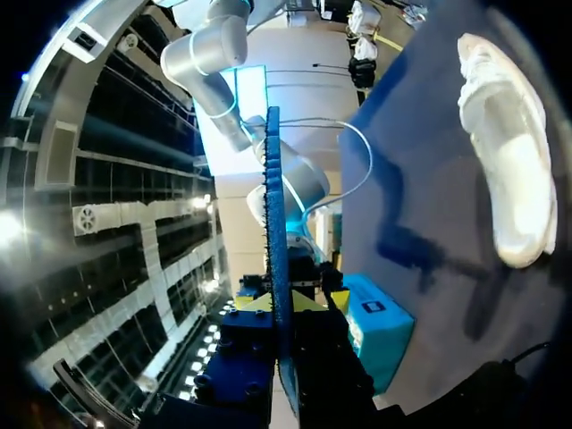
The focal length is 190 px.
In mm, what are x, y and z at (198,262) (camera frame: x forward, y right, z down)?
(5874, -2915, 1480)

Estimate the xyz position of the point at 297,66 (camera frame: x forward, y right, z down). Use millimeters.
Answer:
(1778, 159, -1886)

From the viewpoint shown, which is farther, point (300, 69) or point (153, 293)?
point (153, 293)

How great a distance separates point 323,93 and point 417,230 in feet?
6.930

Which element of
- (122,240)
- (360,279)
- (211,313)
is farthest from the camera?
(211,313)

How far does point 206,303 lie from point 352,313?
7.038 meters

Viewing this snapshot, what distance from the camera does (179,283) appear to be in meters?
4.823

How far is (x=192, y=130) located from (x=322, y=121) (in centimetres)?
527.0

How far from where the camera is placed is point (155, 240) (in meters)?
4.088

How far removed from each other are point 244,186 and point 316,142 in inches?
38.81

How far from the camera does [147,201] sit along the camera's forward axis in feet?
12.641

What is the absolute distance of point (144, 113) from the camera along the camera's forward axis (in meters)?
3.241

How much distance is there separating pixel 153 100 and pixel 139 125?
0.900 meters

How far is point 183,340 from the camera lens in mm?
4419

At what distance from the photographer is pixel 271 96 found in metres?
1.869

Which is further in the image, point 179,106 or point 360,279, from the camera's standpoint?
point 179,106

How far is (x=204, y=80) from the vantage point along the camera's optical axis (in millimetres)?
307

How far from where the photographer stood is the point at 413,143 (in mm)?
336

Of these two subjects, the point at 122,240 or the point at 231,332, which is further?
the point at 122,240

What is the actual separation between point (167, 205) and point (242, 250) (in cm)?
357.8

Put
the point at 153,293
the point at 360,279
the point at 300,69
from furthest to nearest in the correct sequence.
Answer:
the point at 153,293 → the point at 300,69 → the point at 360,279

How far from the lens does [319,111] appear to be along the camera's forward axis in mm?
1903

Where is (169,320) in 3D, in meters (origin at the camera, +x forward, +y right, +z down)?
(4.099, -3.287, 2.902)
